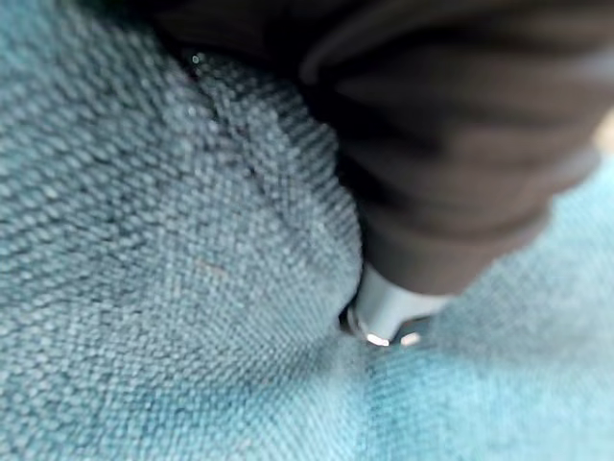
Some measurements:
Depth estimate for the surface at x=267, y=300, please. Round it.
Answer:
8 cm
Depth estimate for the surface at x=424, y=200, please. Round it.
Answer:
6 cm
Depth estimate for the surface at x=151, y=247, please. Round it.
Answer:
7 cm
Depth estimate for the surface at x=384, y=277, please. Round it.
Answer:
9 cm
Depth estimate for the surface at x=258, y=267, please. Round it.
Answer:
8 cm
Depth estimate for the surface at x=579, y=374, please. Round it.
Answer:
10 cm
